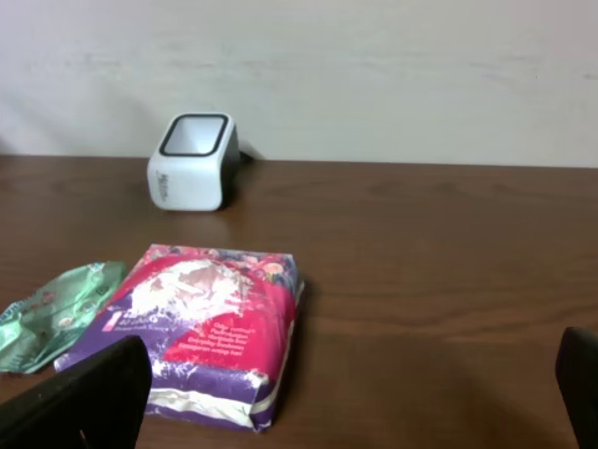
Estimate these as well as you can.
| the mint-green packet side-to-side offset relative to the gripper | left: 8.7 inches |
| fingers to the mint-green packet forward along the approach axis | 6.3 inches |
